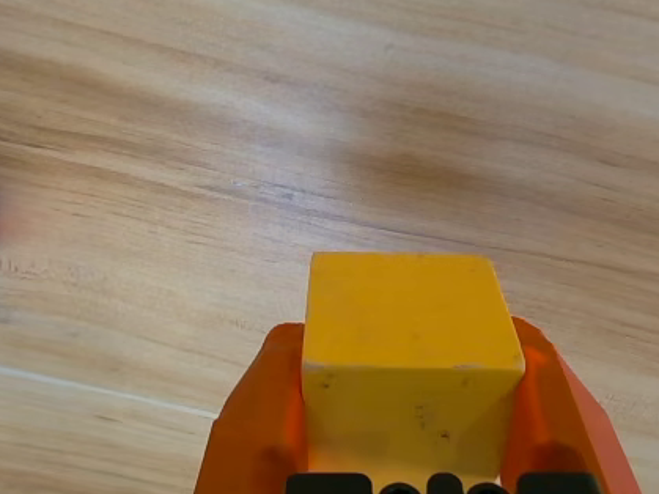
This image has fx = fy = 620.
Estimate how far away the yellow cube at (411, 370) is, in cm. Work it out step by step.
Actual size ≈ 4.0 cm
Endpoints: (302, 370), (524, 370)
Apparent size = 524 - 302 = 222 px
Distance from the camera = focal length · actual size / apparent size = 620 · 4.0 / 222 = 11.2 cm
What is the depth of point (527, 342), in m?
0.124
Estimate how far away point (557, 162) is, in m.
0.212
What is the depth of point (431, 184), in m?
0.217
